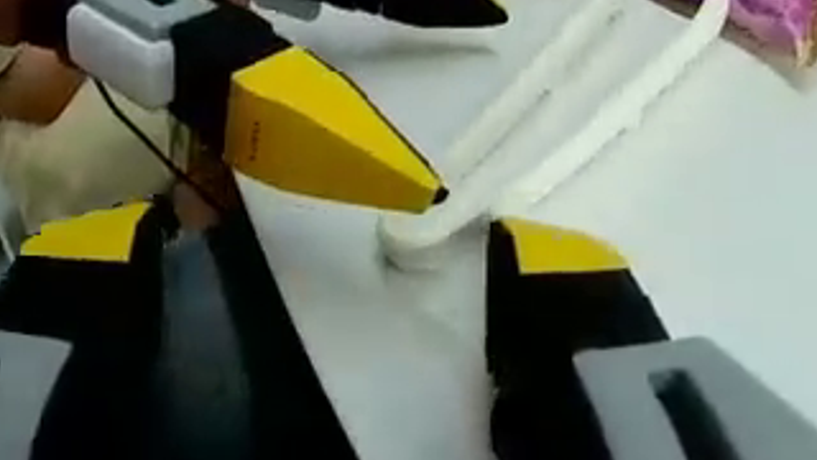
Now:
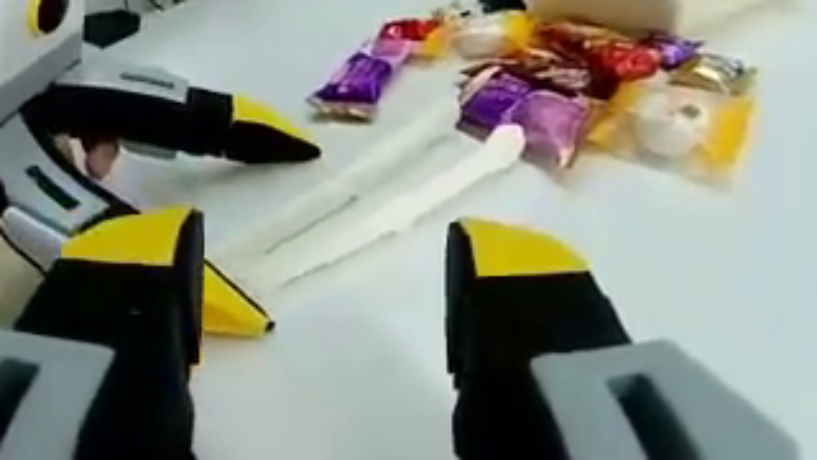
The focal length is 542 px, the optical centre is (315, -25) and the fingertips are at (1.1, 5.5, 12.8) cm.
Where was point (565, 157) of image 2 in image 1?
[803, 50]
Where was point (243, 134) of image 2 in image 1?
out of view
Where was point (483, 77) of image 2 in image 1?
out of view
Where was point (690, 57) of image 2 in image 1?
out of view
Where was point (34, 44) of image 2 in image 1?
out of view
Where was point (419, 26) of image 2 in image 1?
out of view
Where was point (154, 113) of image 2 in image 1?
out of view
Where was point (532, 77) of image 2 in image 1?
out of view
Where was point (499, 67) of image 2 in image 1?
out of view
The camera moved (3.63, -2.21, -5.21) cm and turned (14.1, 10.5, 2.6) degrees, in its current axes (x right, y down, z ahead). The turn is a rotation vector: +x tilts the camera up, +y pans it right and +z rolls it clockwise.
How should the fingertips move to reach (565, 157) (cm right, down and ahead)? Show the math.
In image 1: (803, 50)
Lens distortion: too large to triangulate
Estimated depth ≈ 18.7 cm
Right of the camera ≈ 9.7 cm
Down from the camera ≈ 7.1 cm
From the fingertips = (right, down, depth) − fingertips = (9.7, 7.1, 18.7) − (1.1, 5.5, 12.8) = (8.6, 1.6, 5.9) cm
Between the fingers? no
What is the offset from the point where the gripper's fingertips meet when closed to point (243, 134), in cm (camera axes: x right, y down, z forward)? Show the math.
In image 1: out of view, so can't triangulate
Estimated depth ≈ 24.9 cm
Right of the camera ≈ -3.4 cm
Down from the camera ≈ 7.6 cm
From the fingertips = (right, down, depth) − fingertips = (-3.4, 7.6, 24.9) − (1.1, 5.5, 12.8) = (-4.5, 2.1, 12.1) cm
Between the fingers? no
